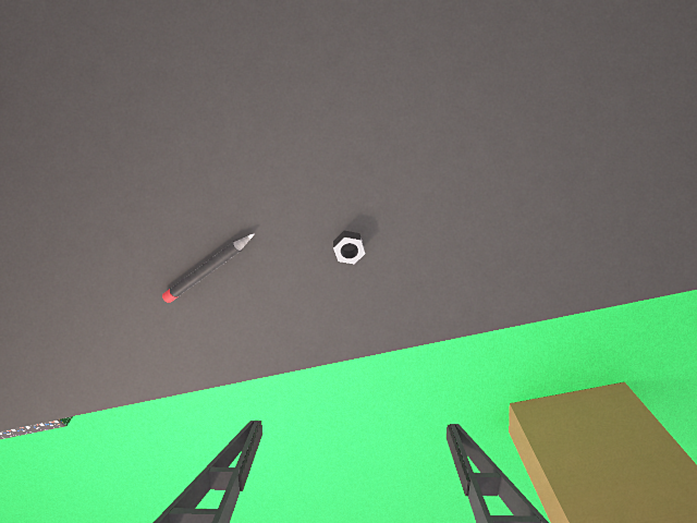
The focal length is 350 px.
Estimate the true distance between the nut located at (x=351, y=254) and pixel (x=145, y=70). A rough figure will do.

26 centimetres

depth of pixel (x=657, y=376)
A rough figure will do.

196 centimetres

what is distance of pixel (x=145, y=70) to the camera
A rough figure will do.

31 centimetres

Does the gap between the lens and the nut located at (x=351, y=254) exceed 100 centimetres?

no

Of pixel (x=215, y=449) and pixel (x=694, y=96), which is a longer way from the camera?

pixel (x=215, y=449)

Relative to the camera, is pixel (x=374, y=264) farther off than pixel (x=34, y=429)?

no

Distance from pixel (x=694, y=96) to pixel (x=657, y=376)? A rough figure will do.

228 centimetres

